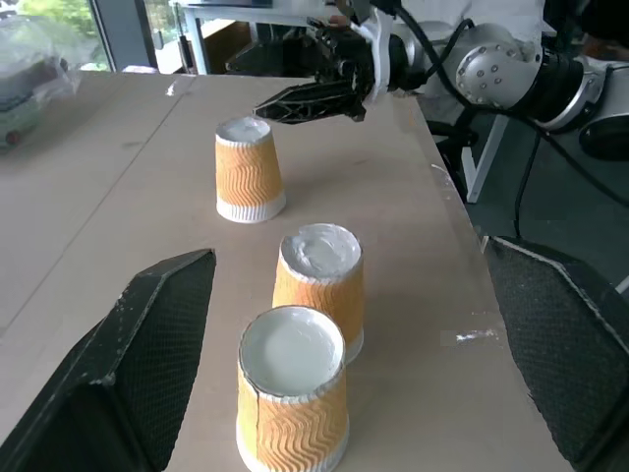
### Which one is more in the foreground, the point at (538,365) or the point at (240,253)?
the point at (538,365)

### distance camera the point at (161,202)
Write numbers in words.
forty-two centimetres

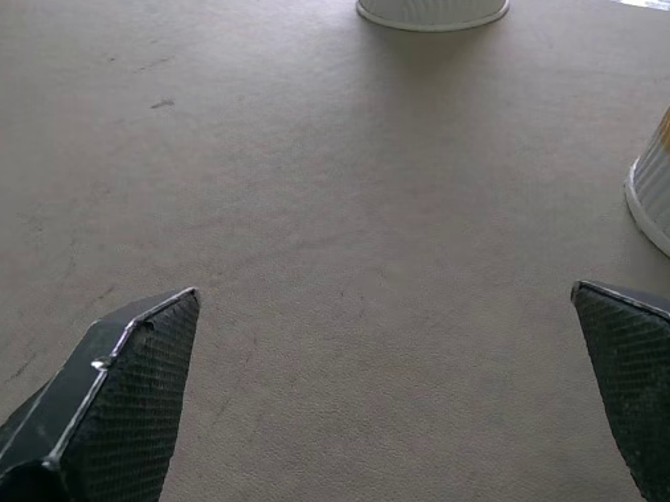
### Which one is more in the foreground, the point at (99,449) or the point at (526,360)?
the point at (99,449)

### distance camera the point at (355,327)
Write numbers in words.
twelve centimetres

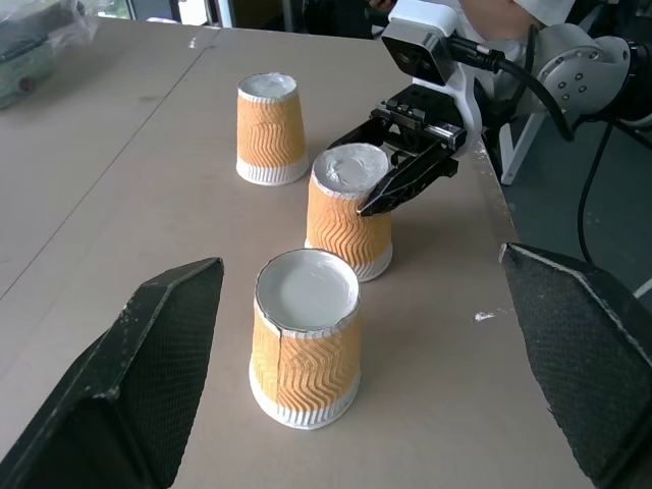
### Which one is more in the foreground, the point at (235,458) or the point at (405,69)?
the point at (235,458)

### distance camera the point at (226,167)
Write numbers in words.
forty-one centimetres

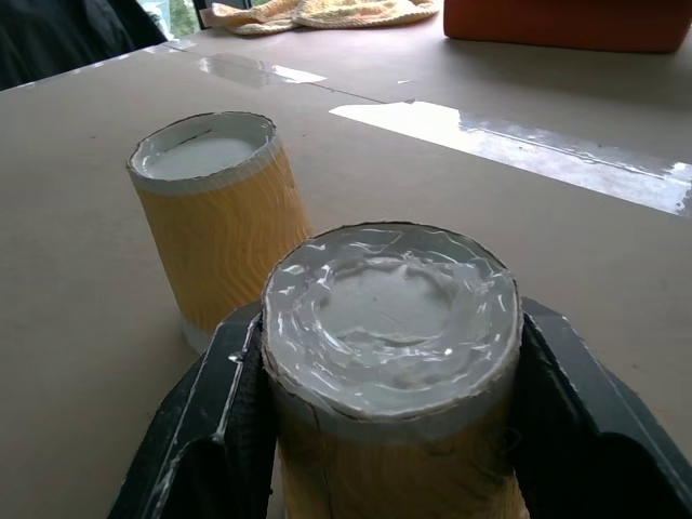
### Which one is more in the foreground, the point at (442,425) or the point at (639,181)?
the point at (442,425)

### distance camera the point at (678,198)
Write numbers in words.
twenty-two centimetres

